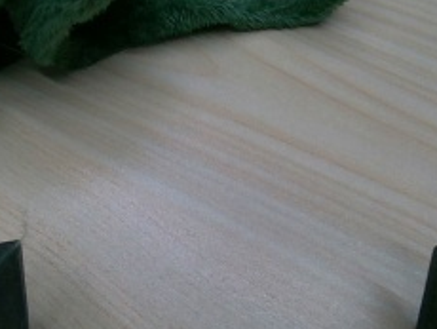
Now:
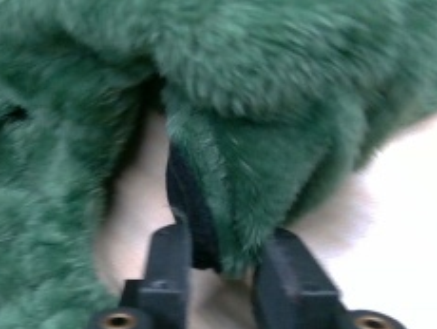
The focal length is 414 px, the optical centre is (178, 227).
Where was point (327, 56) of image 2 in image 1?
out of view
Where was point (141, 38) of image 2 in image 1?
out of view
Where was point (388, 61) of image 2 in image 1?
out of view
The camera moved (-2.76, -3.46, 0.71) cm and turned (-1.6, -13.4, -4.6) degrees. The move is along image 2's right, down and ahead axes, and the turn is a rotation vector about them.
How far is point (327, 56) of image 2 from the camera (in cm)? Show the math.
Match in image 1: out of view, so can't triangulate
Estimated depth ≈ 7.2 cm
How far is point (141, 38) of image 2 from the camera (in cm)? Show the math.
Match in image 1: out of view, so can't triangulate
Estimated depth ≈ 7.5 cm
